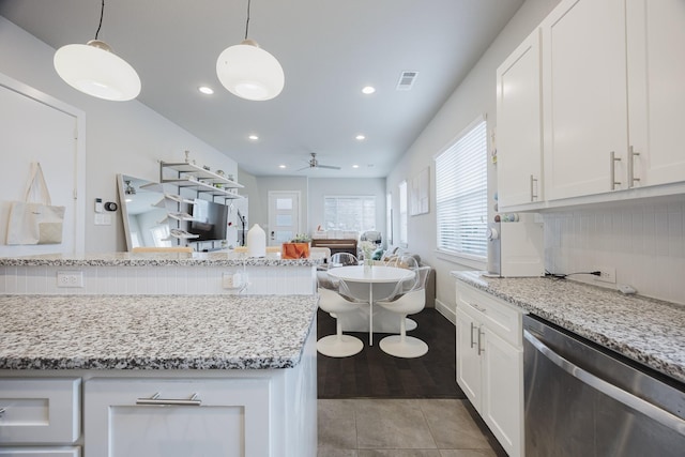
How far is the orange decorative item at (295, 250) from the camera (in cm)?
134.5
